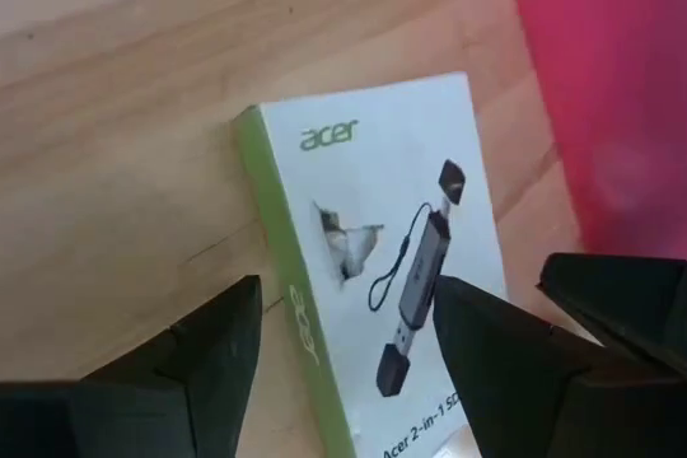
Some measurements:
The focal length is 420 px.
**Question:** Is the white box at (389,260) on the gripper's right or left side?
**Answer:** Going by the photo, right.

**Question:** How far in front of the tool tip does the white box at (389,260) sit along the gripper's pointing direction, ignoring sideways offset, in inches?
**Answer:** Estimated 0.6 inches.

